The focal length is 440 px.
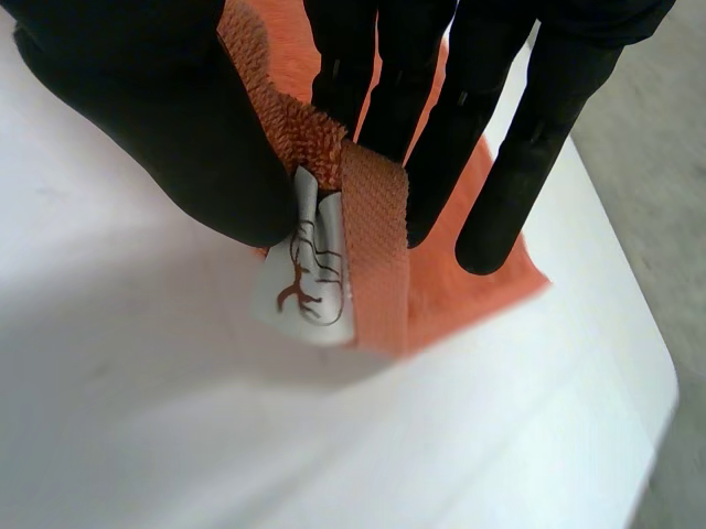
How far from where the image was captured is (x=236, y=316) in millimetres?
195

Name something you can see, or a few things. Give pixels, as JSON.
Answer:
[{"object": "white label", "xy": [303, 277]}]

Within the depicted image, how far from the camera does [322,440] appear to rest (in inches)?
7.97

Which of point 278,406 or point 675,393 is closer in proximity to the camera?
point 278,406

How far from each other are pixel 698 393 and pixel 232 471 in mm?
612

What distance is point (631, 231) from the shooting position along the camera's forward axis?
0.55 m

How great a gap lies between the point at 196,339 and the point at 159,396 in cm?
2.6

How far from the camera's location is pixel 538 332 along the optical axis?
351 mm

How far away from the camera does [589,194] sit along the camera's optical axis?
1.797ft

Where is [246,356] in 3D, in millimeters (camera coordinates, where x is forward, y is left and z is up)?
(192, 45, -42)

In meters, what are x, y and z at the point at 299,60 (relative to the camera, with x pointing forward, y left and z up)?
(0.264, 0.030, 0.123)

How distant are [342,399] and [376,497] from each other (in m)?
0.05

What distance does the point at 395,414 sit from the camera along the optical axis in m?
0.23

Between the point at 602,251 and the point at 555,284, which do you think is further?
the point at 602,251

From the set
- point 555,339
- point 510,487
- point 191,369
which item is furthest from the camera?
point 555,339

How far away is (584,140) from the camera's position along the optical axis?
56.5 centimetres

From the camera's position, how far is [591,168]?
0.57 metres

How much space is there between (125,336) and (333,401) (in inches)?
3.92
